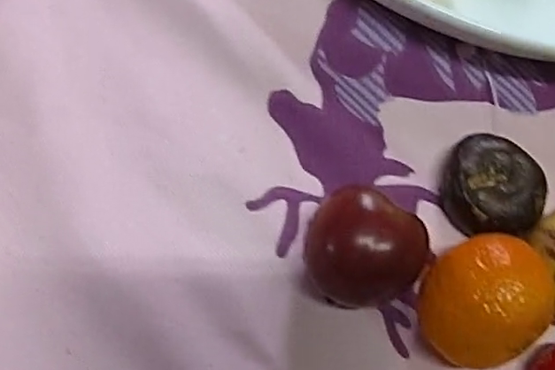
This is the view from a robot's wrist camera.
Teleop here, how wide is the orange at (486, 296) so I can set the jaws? 4.6 cm.
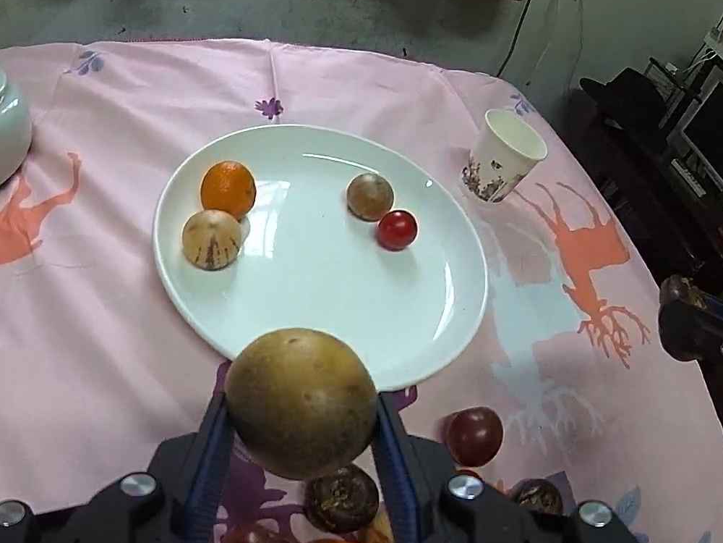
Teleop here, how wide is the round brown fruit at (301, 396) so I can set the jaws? 3.6 cm.
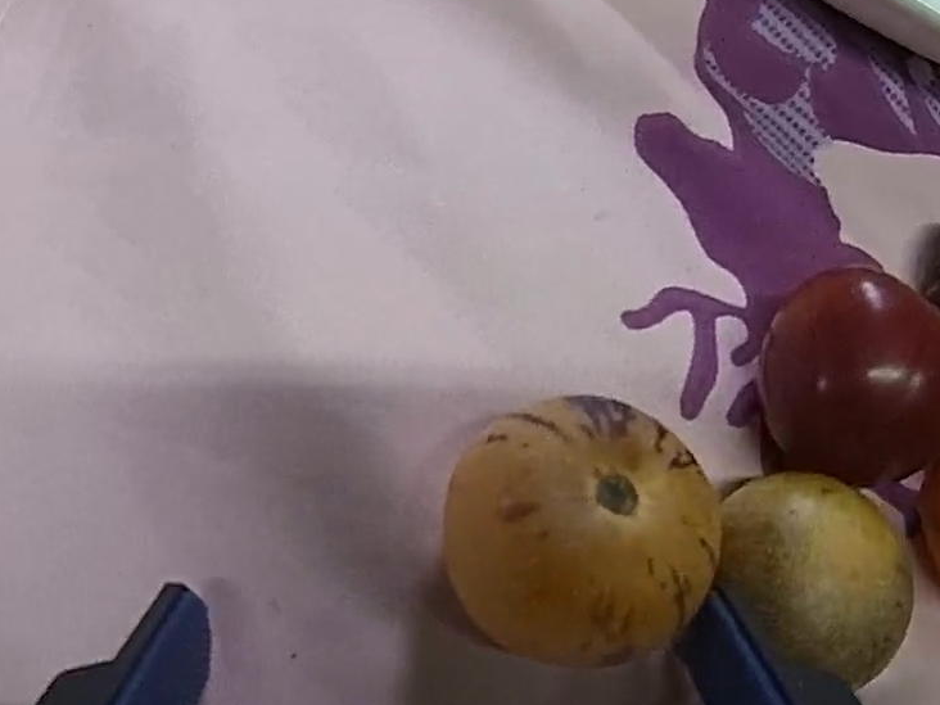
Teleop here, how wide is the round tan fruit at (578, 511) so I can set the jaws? 4.1 cm.
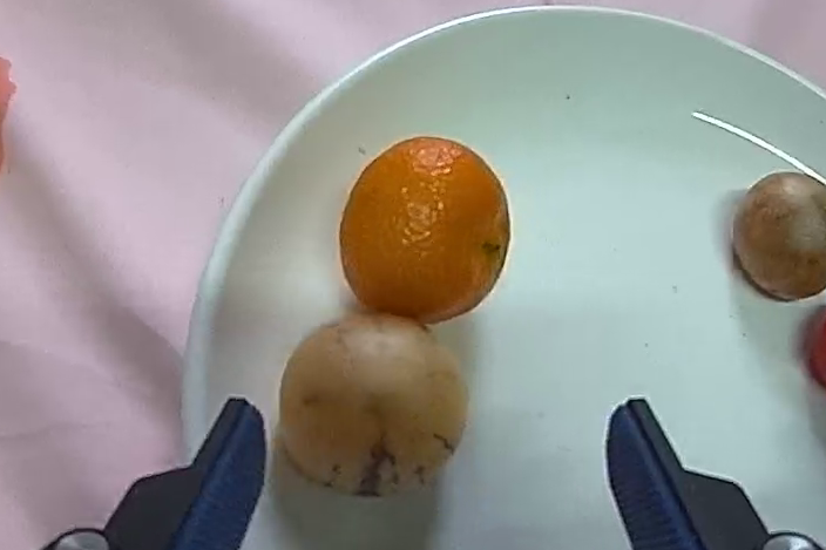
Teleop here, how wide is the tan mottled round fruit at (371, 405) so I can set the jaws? 4.0 cm.
